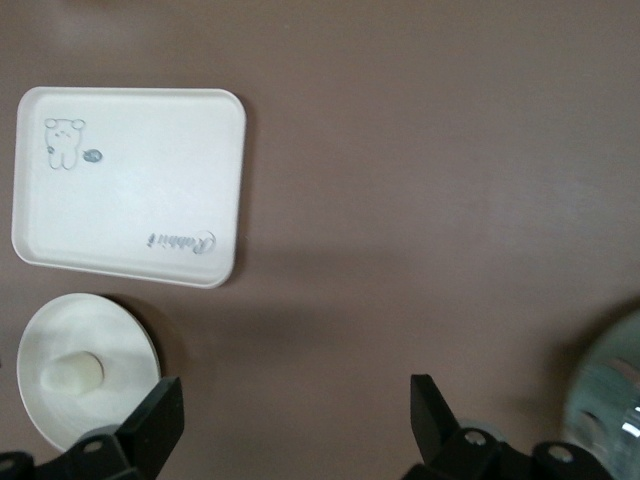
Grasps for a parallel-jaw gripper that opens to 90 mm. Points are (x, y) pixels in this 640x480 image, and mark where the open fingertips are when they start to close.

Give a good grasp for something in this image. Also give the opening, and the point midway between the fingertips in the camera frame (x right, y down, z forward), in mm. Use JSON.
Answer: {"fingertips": [[76, 397], [87, 341]], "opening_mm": 73, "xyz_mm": [-293, 156, 468]}

